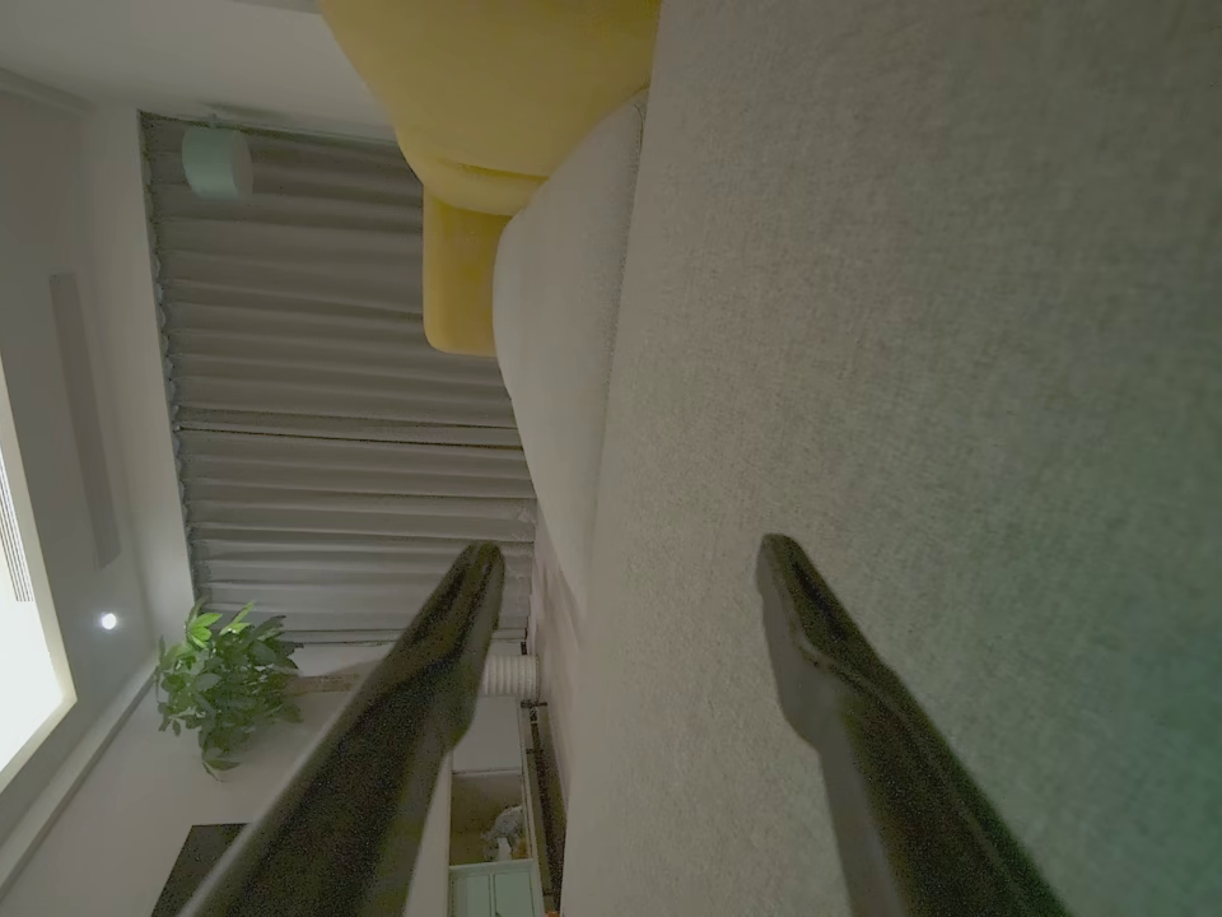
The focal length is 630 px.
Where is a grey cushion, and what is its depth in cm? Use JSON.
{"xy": [560, 367], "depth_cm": 72.7}
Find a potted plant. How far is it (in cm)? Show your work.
Location: (232, 683)
Edges: (184, 625), (280, 720)
Size in pixels = √((280 - 184)² + (720 - 625)²) = 135 px
Actual size ≈ 69.7 cm
Depth = focal length · actual size / size in pixels = 630 · 69.7 / 135 = 325.3 cm
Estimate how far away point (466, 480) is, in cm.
395.9
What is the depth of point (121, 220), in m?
3.048
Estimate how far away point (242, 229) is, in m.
3.230
